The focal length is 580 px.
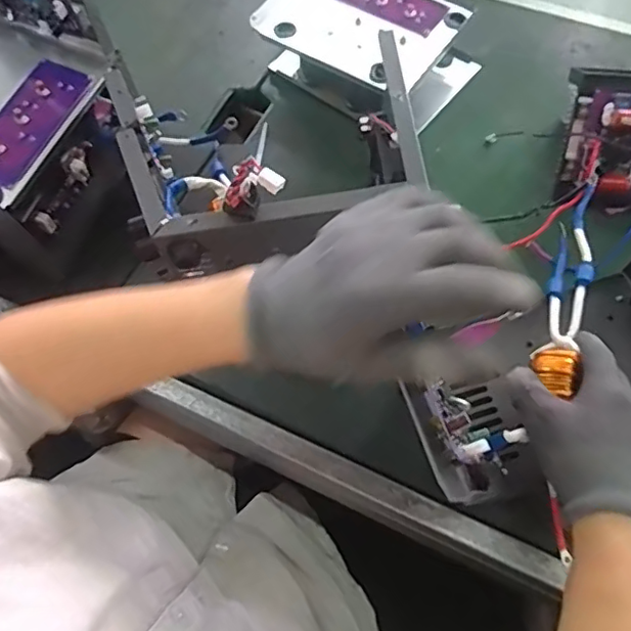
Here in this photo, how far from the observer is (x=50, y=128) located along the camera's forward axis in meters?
0.506

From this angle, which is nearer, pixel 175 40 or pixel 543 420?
pixel 543 420

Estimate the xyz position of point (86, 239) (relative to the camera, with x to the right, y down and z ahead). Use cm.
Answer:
(-23.7, -7.8, 60.1)

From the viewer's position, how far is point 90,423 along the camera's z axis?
652 mm

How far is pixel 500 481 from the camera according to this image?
46.9 cm

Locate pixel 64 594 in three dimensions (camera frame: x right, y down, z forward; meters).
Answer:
(-0.130, 0.144, 0.300)

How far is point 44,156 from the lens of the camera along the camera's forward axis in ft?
1.639

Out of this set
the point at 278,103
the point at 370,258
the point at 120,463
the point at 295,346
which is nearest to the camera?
the point at 370,258

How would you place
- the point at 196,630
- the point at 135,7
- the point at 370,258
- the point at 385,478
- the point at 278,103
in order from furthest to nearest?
the point at 135,7 > the point at 278,103 > the point at 385,478 > the point at 196,630 > the point at 370,258

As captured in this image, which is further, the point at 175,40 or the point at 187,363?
the point at 175,40

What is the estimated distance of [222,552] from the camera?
20.78 inches

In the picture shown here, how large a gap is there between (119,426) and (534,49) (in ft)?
2.133

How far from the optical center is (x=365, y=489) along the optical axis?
492 mm

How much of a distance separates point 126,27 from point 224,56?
14.8 cm

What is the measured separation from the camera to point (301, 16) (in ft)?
2.092

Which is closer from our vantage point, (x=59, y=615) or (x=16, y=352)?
(x=59, y=615)

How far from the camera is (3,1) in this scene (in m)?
0.529

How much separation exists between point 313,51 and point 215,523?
0.493 meters

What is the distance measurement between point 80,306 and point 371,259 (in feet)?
0.657

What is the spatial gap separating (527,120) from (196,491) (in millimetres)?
542

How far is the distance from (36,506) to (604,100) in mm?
565

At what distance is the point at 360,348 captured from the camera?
0.287 m

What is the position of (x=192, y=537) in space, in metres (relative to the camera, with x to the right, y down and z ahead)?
(-0.113, 0.205, 0.538)
